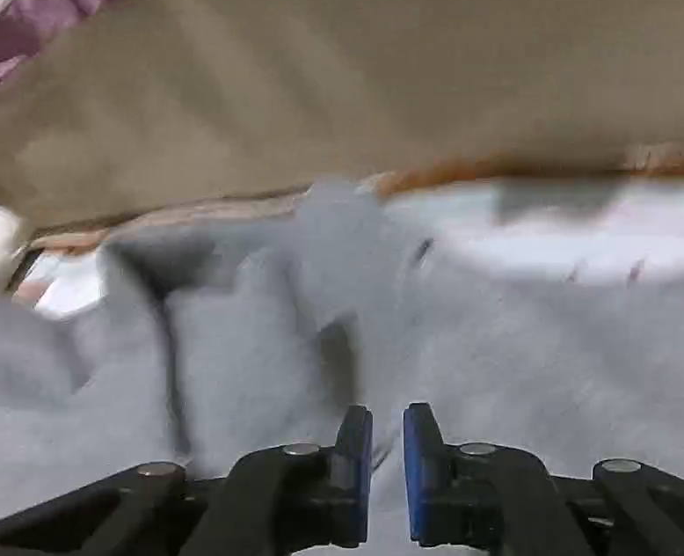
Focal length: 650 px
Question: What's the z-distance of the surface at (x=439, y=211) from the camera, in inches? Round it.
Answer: 14

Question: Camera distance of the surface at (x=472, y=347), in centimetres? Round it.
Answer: 26

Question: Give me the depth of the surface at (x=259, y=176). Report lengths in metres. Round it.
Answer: 0.45

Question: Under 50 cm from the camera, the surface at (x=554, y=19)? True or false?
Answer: True

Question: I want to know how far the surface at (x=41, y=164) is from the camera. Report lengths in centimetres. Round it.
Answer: 55

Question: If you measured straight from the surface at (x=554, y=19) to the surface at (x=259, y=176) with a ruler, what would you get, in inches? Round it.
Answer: 9

